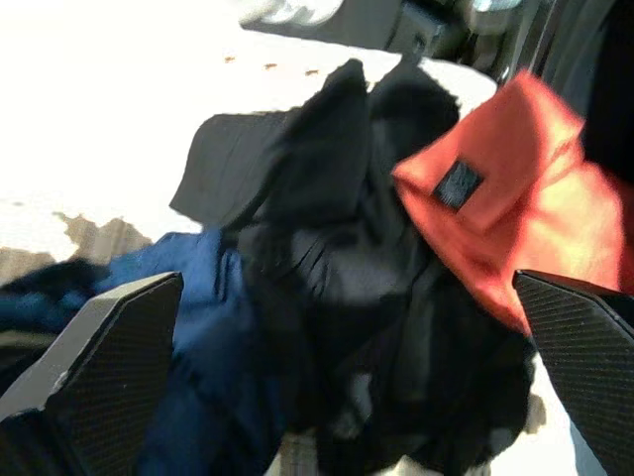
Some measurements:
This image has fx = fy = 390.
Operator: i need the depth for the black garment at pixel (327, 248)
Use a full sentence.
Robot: The scene depth at the black garment at pixel (327, 248) is 19.8cm.
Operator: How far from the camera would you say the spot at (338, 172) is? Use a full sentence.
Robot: The distance between the camera and the spot at (338, 172) comes out to 20.4cm.
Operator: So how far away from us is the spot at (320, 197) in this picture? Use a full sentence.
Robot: The spot at (320, 197) sits 20.5cm from the camera.
